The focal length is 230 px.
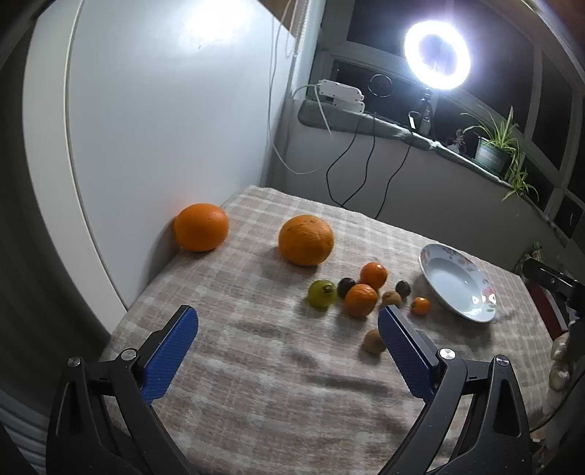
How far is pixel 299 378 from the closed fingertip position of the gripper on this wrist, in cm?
9.7

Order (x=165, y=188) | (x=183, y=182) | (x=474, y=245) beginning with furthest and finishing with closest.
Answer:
(x=474, y=245)
(x=183, y=182)
(x=165, y=188)

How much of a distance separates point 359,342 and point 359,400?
0.07m

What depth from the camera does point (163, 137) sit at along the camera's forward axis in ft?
0.65

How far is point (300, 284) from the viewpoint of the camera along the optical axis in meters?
0.27

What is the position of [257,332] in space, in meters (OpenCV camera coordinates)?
(-0.030, 0.087, 0.206)

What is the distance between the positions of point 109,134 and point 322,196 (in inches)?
25.17

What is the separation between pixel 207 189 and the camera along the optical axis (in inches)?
13.35

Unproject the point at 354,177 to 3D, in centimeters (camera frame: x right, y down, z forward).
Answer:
(20.1, -20.2, 65.0)

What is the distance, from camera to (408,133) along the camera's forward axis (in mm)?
544

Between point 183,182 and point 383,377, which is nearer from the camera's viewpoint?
point 383,377

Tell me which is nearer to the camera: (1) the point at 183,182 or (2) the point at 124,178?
(2) the point at 124,178

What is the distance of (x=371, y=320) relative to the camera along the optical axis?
241mm

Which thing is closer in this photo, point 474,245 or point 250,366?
point 250,366

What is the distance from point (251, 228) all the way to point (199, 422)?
0.902ft

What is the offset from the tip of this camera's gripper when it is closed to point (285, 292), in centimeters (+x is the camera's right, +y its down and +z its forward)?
(-0.4, 2.2, 12.4)

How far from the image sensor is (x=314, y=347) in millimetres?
204

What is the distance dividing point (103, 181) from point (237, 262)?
0.18 metres

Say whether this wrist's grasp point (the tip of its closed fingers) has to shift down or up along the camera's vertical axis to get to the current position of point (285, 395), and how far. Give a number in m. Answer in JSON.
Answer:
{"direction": "down", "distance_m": 0.094}

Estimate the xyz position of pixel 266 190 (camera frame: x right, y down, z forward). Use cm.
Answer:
(-4.5, -10.8, 45.1)

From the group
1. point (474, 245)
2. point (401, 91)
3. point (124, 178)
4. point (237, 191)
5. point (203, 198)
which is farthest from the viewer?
point (401, 91)

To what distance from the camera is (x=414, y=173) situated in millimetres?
604

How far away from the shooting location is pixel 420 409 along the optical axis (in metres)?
0.15

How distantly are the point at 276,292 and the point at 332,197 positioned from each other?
51.7 centimetres

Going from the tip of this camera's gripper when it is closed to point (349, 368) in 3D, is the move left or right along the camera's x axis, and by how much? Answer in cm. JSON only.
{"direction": "right", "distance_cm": 5.9}

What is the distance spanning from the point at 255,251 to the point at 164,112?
0.692 feet

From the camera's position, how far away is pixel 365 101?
114.8 cm
